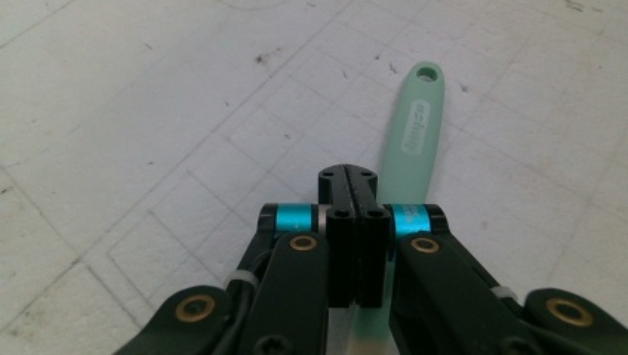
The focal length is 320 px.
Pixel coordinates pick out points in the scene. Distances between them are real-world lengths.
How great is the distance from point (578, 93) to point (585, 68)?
1.4cm

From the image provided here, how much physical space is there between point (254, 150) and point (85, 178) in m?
0.067

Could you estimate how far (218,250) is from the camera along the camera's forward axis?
0.109 meters

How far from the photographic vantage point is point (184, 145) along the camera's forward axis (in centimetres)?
12.9

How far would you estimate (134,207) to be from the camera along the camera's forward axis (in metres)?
0.118

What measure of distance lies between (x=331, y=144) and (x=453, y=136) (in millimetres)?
47

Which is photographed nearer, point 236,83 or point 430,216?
point 430,216

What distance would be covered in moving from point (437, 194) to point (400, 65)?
0.061m

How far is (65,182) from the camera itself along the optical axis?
12.5 centimetres

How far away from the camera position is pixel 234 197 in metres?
0.117

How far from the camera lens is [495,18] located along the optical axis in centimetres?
14.7

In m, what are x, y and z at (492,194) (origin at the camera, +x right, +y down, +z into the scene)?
(0.062, 0.006, 0.111)

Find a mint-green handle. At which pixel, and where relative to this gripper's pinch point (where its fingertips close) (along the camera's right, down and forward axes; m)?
[411, 126], offset (0.027, -0.027, 0.006)

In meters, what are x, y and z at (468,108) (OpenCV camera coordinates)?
(0.061, -0.027, 0.127)

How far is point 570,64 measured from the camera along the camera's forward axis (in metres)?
0.133

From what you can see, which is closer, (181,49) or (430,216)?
(430,216)

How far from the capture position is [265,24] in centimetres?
15.6

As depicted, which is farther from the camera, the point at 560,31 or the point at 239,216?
the point at 560,31
